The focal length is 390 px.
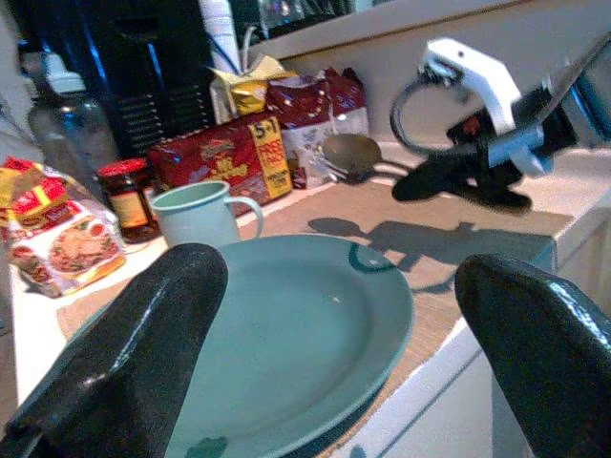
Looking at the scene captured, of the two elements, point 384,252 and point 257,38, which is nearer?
point 384,252

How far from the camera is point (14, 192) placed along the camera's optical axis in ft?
1.331

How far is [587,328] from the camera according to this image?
63 millimetres

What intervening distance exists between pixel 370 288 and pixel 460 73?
160 millimetres

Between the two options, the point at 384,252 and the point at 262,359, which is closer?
the point at 262,359

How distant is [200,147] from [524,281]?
474mm

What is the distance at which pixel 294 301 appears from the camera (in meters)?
0.318

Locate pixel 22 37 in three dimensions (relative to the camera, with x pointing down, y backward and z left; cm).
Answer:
(-27.8, -56.2, 41.7)

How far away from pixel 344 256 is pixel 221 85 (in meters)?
0.469

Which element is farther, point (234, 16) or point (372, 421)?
point (234, 16)

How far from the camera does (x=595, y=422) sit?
0.060 meters

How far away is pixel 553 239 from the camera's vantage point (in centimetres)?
34.0

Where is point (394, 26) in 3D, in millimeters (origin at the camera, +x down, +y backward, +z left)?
(-274, -523, -115)

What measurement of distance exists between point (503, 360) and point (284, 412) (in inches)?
6.37

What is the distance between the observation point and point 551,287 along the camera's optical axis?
0.237 feet

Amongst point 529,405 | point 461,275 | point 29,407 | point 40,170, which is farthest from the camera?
point 40,170

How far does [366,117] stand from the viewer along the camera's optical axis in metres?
0.633

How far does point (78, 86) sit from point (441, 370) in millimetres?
534

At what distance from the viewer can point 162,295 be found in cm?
7.0

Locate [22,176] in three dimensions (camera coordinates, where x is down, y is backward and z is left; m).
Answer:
(-0.056, -0.406, 0.302)

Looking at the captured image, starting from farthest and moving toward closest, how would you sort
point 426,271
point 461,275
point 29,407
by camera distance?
point 426,271
point 461,275
point 29,407

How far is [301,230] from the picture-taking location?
0.463 meters

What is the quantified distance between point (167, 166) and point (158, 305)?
461 millimetres
